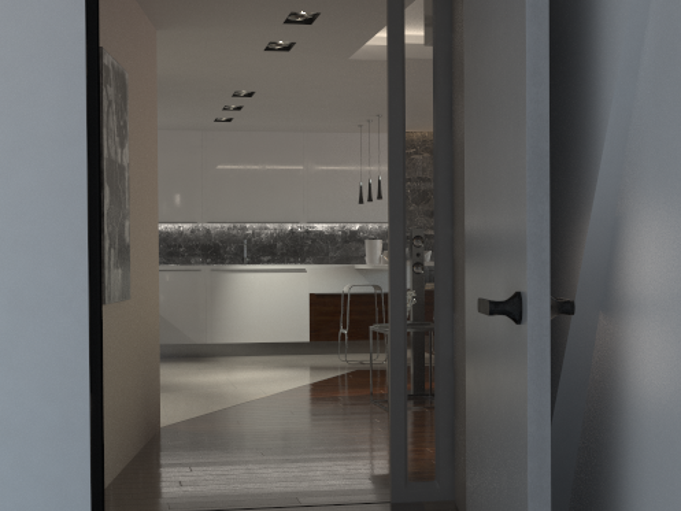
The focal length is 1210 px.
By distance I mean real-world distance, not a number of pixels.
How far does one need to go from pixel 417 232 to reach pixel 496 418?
279 centimetres

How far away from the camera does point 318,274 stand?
43.8ft

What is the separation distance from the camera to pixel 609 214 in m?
2.19

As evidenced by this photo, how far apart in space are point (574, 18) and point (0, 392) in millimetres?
1520

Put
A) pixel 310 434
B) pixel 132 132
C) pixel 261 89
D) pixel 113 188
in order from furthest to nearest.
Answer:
1. pixel 261 89
2. pixel 310 434
3. pixel 132 132
4. pixel 113 188

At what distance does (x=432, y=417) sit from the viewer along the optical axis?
5.23 metres

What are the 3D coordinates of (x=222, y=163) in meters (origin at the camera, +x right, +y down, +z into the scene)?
(-1.31, -1.02, 13.50)

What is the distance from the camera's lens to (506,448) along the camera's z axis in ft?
7.67

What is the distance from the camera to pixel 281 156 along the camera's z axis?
13627mm

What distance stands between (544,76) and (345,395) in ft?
24.3

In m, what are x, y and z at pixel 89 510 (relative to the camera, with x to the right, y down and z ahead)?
(-0.58, 0.59, 2.80)

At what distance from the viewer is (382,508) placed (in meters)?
5.06

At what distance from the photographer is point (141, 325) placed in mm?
6823

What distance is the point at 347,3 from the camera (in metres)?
6.84

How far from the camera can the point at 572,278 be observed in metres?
2.31

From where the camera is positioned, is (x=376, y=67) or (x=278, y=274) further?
(x=278, y=274)

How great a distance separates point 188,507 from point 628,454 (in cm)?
332

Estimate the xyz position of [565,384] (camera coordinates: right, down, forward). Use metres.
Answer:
(0.45, 0.26, 2.42)

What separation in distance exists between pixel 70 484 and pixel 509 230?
1.22 meters

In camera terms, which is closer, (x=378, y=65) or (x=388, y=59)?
(x=388, y=59)

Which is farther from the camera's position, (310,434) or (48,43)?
(310,434)

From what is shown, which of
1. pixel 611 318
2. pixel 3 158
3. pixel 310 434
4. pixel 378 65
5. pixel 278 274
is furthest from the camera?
pixel 278 274

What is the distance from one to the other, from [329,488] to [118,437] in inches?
45.3
